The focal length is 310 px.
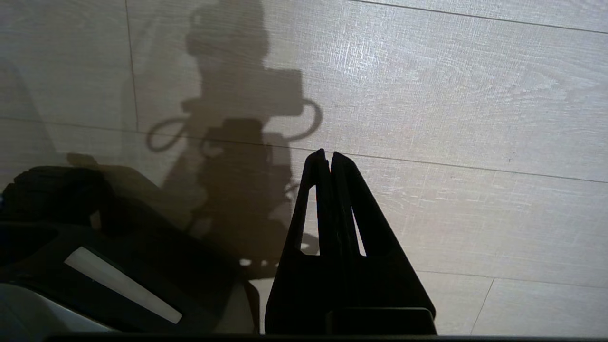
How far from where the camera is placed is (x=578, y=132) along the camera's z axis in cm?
44.3

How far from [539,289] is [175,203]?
0.662 metres

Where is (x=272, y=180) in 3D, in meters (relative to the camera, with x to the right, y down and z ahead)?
(-0.053, 0.016, 0.471)

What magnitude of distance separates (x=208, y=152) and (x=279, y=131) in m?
0.111

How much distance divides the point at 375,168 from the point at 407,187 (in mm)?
62

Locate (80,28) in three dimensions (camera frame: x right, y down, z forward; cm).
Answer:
(-28.9, -18.1, 38.8)

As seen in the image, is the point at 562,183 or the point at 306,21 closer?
the point at 306,21

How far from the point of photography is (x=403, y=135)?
0.444 m

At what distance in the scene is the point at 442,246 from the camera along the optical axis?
0.520m

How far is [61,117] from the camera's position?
0.432 m

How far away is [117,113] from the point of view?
430 mm

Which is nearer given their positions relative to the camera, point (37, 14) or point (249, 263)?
point (37, 14)

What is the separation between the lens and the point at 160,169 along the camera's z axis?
0.464 meters

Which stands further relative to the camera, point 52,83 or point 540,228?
point 540,228

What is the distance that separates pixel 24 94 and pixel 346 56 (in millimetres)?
446

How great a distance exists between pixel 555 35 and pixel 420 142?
0.213 meters

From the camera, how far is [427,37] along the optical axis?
393 mm

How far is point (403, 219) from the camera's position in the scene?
0.498 m

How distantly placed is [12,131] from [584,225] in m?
0.905

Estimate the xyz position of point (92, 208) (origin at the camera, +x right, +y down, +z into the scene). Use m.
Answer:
(-0.311, 0.055, 0.440)

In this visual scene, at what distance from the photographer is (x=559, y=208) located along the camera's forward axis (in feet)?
1.615
